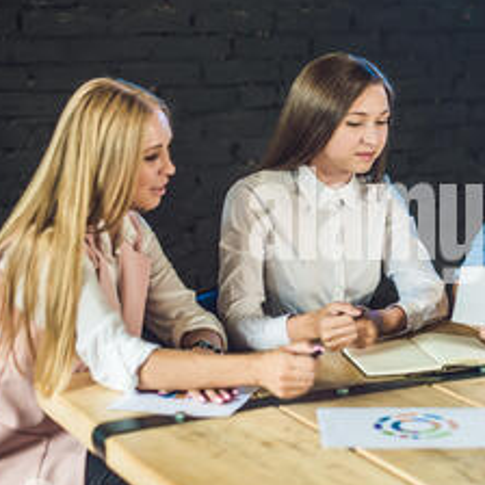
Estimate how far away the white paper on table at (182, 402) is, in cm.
189.6
